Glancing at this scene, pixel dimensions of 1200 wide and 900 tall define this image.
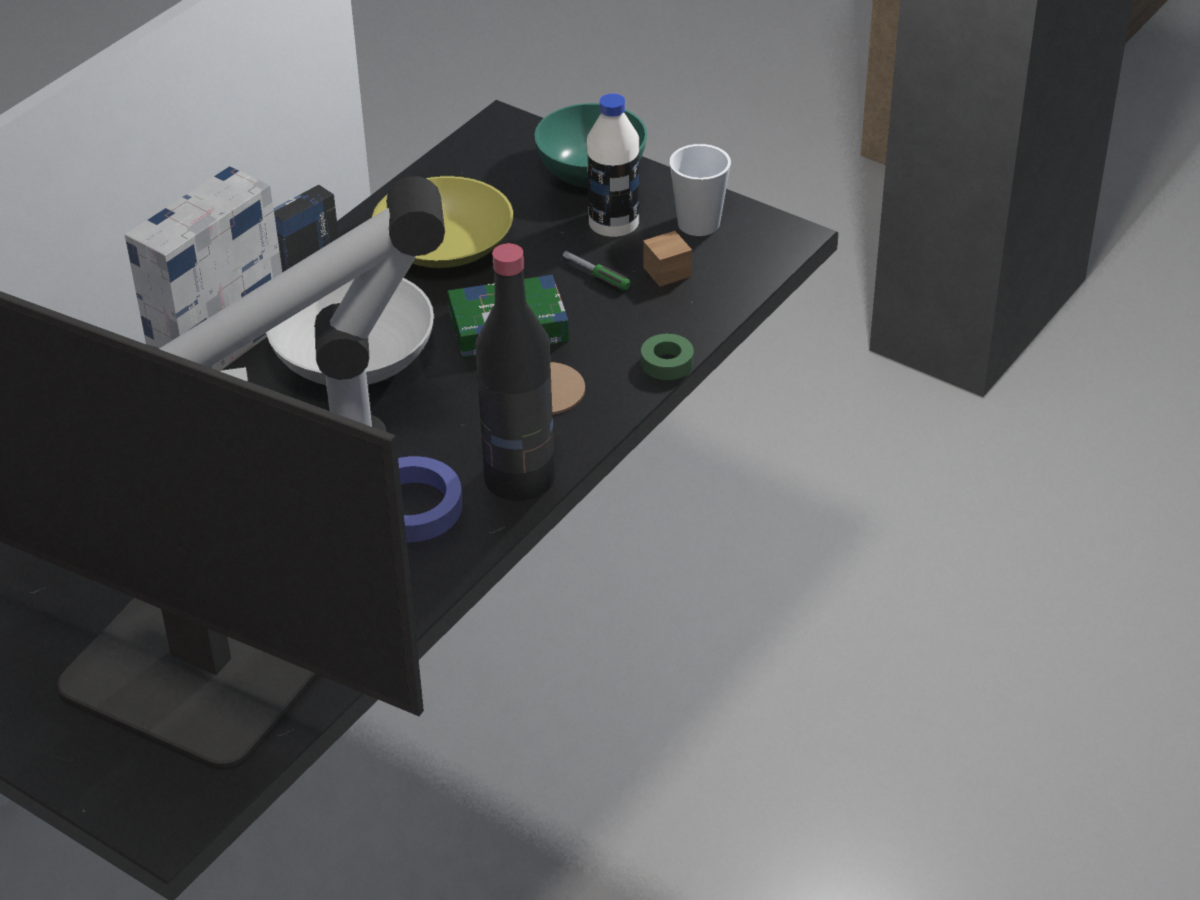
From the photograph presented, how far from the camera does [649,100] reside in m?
4.32

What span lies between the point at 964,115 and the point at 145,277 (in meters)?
1.43

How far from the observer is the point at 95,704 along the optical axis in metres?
2.13

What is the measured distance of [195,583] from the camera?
205.5 cm

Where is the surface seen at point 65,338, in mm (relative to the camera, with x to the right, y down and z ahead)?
(-464, -97, 1917)

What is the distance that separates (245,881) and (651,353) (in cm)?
97.3

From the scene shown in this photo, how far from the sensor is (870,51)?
4010 mm

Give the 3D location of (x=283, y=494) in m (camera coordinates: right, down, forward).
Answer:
(-0.272, 0.038, 1.900)

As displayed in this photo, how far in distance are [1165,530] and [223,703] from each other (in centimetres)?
178.5

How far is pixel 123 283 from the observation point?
2832mm

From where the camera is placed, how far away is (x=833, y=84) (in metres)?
4.35

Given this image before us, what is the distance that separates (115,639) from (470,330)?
1.849ft

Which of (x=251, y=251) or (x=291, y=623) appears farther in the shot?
(x=251, y=251)

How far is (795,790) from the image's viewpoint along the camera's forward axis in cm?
304.4

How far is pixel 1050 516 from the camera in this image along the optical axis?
11.281ft

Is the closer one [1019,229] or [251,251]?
[251,251]

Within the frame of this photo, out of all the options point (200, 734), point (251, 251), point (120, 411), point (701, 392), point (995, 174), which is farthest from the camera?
point (701, 392)
